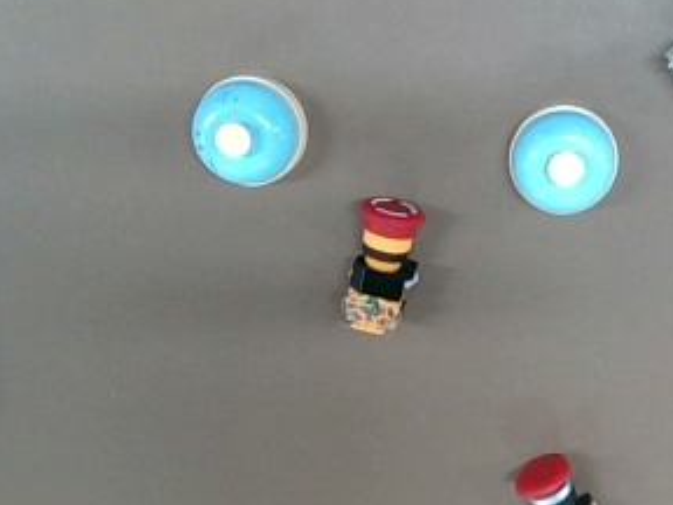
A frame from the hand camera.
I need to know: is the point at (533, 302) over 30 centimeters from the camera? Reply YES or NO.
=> YES.
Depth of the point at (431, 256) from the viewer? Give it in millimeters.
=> 556 millimeters.
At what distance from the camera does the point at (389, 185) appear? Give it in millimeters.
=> 551 millimeters.
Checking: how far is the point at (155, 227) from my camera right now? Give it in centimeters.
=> 58.7 centimeters.
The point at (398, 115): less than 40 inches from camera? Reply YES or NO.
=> YES.
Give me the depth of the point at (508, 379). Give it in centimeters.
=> 56.6 centimeters.
